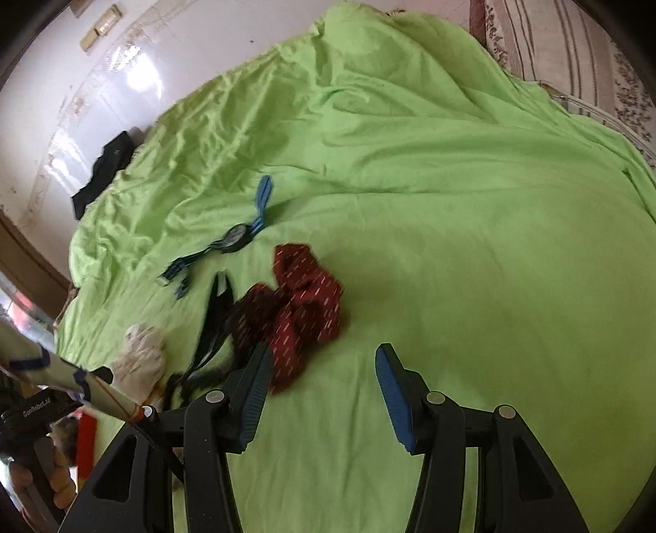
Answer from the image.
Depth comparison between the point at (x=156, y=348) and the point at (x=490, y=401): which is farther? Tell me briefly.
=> The point at (x=156, y=348) is more distant.
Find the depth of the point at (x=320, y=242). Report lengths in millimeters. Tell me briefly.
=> About 211 mm.
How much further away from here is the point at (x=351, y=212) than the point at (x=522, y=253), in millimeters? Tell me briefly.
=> That's about 90 mm.
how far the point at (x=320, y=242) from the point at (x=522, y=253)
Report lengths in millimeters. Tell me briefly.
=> approx 156 mm
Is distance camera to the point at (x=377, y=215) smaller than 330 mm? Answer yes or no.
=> yes
